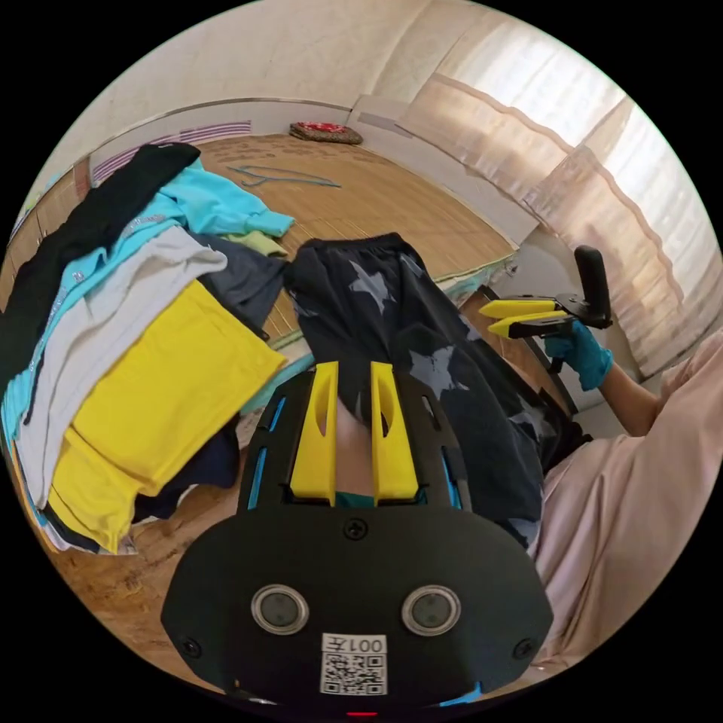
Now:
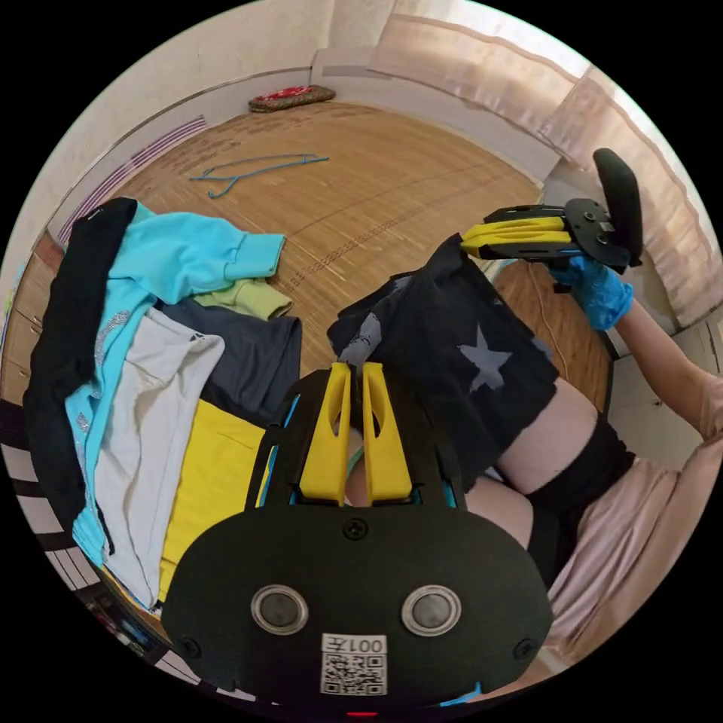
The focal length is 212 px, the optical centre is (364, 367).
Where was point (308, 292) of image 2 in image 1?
hidden
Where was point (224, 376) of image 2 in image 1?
[219, 278]
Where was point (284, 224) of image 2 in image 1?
[296, 214]
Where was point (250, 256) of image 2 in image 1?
[267, 220]
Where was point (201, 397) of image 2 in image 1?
[197, 278]
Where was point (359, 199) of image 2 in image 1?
[356, 216]
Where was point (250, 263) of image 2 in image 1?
[266, 223]
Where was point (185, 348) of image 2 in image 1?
[199, 249]
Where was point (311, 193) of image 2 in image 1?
[321, 204]
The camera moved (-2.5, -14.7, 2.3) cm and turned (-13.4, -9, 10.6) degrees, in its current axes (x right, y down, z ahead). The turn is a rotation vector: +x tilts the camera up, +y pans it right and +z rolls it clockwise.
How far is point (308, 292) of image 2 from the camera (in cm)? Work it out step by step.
Match in image 1: hidden, so can't triangulate
Estimated depth ≈ 26.5 cm
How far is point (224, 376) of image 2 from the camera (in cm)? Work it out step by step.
Match in image 1: (219, 278)
Lens distortion: too large to triangulate
Estimated depth ≈ 20.4 cm
